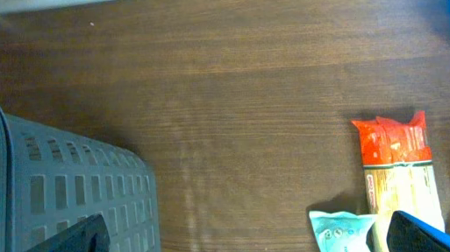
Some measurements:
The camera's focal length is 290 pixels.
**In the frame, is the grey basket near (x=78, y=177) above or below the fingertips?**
above

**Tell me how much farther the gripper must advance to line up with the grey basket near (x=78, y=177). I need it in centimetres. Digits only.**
14.1

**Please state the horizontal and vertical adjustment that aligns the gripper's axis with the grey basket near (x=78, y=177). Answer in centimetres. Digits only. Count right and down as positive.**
-15.6, 8.1

